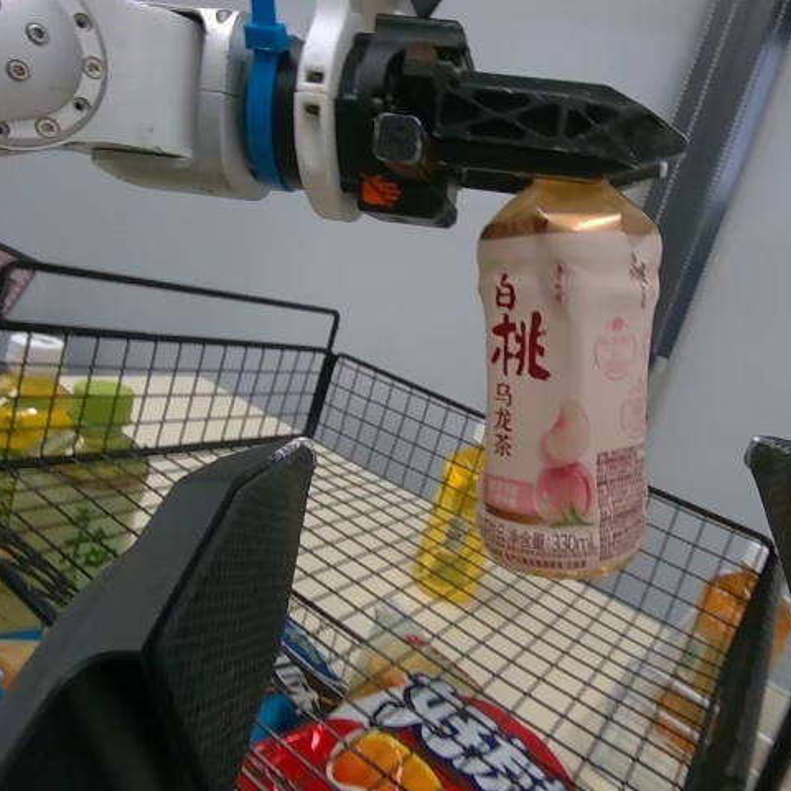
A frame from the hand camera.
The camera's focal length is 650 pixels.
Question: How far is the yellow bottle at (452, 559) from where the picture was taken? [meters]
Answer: Roughly 0.469 m.

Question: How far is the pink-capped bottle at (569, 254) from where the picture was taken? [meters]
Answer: Roughly 0.186 m.

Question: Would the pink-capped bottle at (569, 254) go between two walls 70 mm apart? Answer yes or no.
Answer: Yes.

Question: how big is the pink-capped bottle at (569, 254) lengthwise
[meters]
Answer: Roughly 0.122 m.

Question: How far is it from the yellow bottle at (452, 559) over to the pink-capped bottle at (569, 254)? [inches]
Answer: Roughly 12.9 in.

